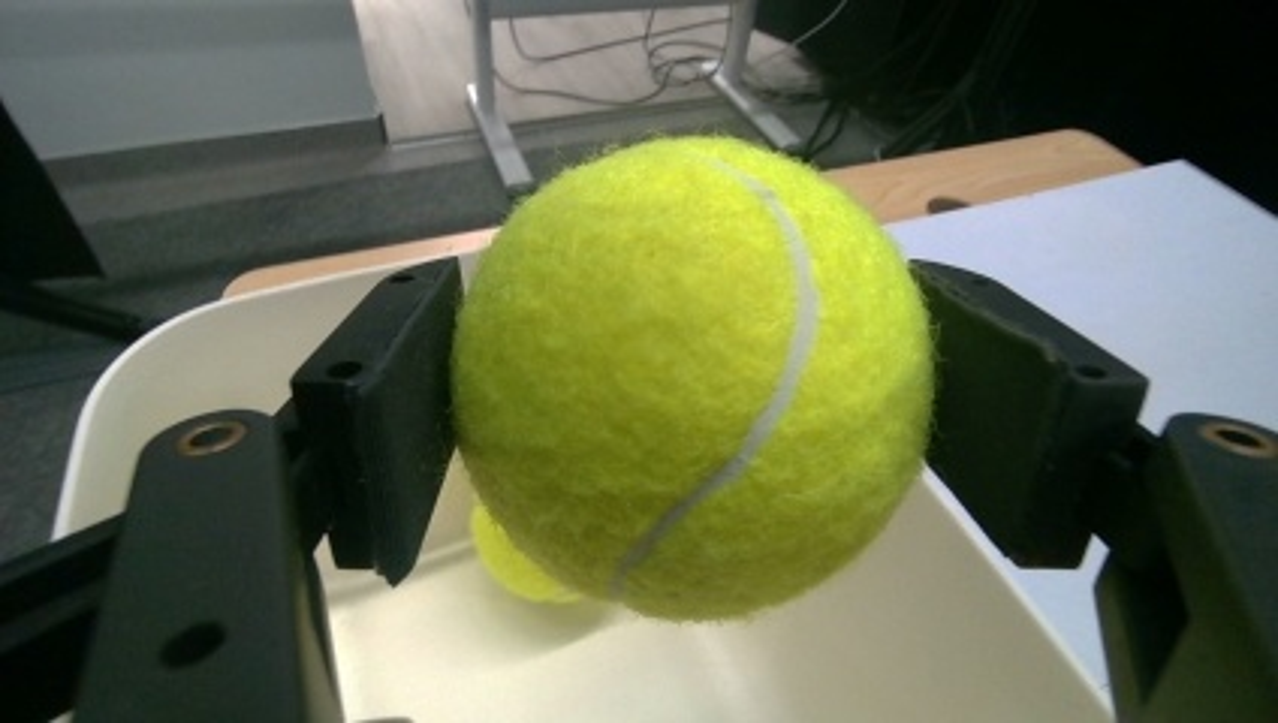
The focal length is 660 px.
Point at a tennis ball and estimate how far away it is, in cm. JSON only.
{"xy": [694, 338], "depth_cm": 7.5}
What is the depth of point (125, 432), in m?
0.158
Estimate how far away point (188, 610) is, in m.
0.052
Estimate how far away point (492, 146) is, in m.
1.664
